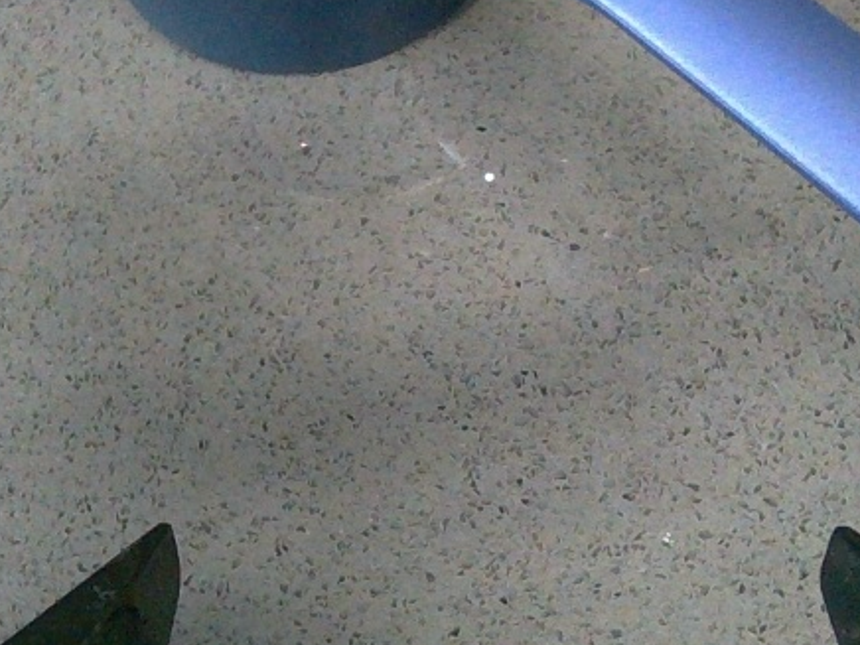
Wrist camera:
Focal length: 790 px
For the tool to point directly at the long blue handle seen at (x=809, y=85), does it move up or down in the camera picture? up
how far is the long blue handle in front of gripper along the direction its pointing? about 9.3 cm
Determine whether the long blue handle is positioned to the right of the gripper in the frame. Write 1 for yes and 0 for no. 1
